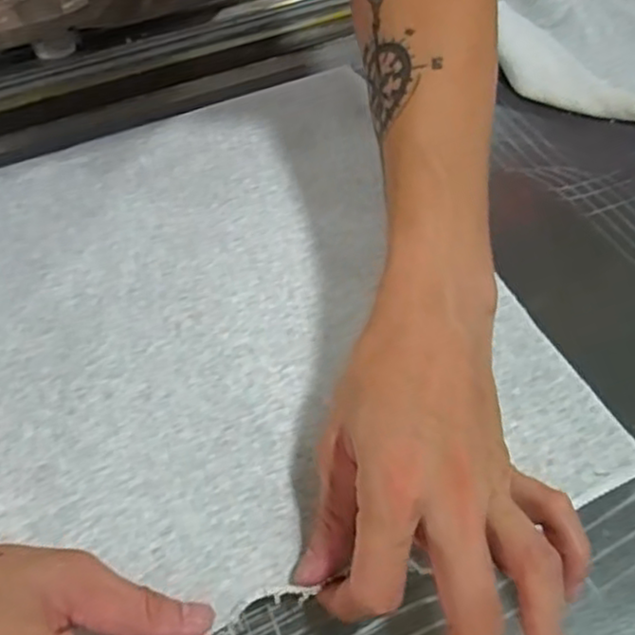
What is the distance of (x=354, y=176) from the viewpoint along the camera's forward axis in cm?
48.3

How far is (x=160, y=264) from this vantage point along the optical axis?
44.4 cm

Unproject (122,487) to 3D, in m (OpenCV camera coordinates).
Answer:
(-0.096, 0.083, 0.354)

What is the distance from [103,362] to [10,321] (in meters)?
0.07

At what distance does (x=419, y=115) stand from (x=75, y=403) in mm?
239

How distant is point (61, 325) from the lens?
1.379ft

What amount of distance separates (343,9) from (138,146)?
23.3 cm

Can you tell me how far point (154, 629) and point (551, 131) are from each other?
418mm

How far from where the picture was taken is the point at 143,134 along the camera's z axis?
0.53 m

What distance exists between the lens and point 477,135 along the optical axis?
0.34m

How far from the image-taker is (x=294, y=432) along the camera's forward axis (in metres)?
0.36

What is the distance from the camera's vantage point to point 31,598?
259mm

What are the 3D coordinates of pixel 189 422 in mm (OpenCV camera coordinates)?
(-67, 54, 373)

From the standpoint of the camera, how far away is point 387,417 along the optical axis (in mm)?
278

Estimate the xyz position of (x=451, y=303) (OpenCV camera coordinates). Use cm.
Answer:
(6.0, -0.7, 30.3)

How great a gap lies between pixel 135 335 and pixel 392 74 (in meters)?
0.21

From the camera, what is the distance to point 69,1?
0.40 m
